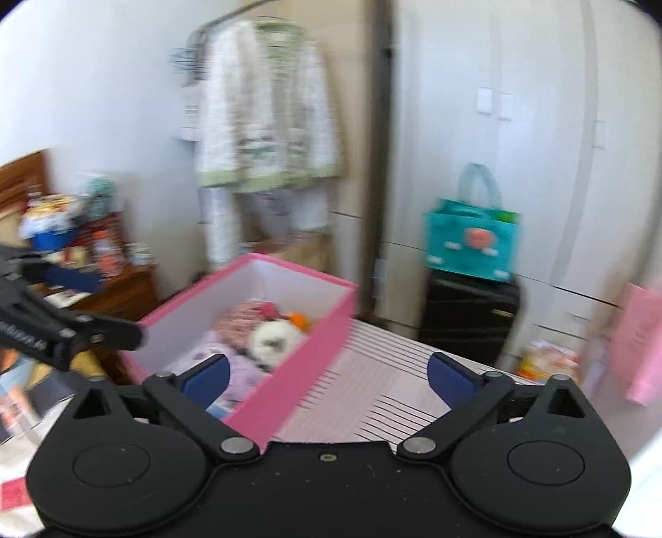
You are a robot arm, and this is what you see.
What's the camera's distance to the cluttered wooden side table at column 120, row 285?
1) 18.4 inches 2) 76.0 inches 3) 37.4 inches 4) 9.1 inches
3
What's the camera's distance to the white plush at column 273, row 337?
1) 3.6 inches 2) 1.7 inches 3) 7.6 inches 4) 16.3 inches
4
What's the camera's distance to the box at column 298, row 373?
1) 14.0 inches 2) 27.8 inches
1
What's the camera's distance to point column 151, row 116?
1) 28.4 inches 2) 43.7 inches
2
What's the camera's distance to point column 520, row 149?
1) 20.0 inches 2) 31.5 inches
2
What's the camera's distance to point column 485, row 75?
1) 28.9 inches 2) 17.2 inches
1
